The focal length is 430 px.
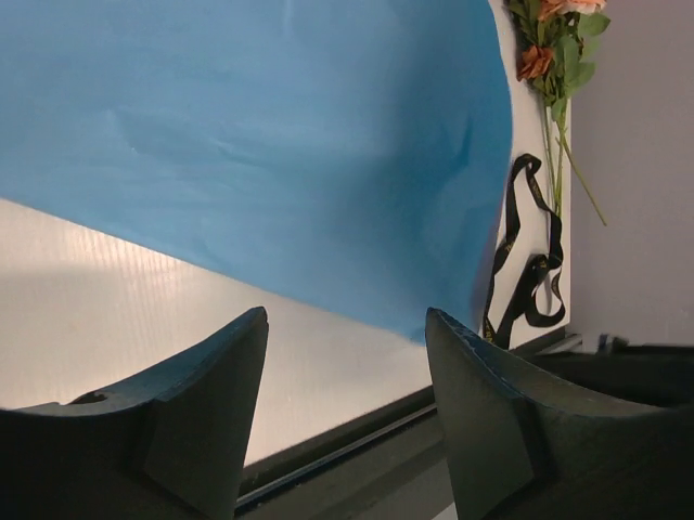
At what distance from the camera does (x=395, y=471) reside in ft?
1.55

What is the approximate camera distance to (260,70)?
1.121 ft

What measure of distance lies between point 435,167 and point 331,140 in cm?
14.3

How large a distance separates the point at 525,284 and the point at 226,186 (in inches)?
19.69

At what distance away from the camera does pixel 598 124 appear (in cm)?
76.2

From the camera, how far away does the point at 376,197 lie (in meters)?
0.43

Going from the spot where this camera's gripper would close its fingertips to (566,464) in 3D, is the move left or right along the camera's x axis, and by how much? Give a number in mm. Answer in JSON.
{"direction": "right", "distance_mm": 30}

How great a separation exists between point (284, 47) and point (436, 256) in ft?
0.88

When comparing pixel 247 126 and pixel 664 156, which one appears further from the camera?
pixel 664 156

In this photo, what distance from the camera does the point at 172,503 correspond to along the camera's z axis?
7.4 cm

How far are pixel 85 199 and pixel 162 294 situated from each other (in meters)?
0.08

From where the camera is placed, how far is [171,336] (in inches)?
11.95

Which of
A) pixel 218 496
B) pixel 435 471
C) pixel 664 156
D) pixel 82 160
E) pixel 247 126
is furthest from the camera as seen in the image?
pixel 664 156

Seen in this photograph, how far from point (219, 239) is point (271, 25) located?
7.18 inches

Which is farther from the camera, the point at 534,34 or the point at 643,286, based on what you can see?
the point at 643,286

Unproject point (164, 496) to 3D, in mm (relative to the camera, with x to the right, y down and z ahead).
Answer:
(-31, 38, 70)

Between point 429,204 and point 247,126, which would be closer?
point 247,126

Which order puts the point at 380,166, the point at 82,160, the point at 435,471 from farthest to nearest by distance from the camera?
the point at 435,471
the point at 380,166
the point at 82,160

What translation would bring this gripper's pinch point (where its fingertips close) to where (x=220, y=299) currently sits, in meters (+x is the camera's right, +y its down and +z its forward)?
(-0.097, 0.008, 0.178)

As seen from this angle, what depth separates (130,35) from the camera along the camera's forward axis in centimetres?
27.7

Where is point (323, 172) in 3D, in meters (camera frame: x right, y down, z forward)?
(-0.024, -0.086, 0.387)

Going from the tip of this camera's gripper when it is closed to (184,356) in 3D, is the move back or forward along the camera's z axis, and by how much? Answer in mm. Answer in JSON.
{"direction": "back", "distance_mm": 51}

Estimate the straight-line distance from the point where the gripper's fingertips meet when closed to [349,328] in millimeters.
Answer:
273

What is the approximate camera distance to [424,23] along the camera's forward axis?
448 mm

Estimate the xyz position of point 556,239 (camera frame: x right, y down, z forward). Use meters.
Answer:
(0.344, -0.045, 0.703)

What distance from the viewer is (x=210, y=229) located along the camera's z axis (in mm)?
320

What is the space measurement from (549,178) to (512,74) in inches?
7.40
